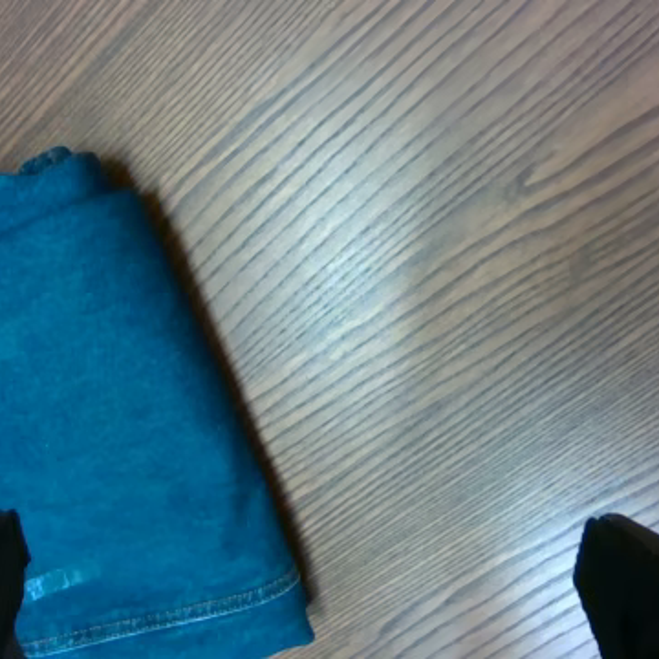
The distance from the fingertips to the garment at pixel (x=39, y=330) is 259 mm.
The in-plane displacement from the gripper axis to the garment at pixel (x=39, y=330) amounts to 139 mm to the left and 60 mm down.
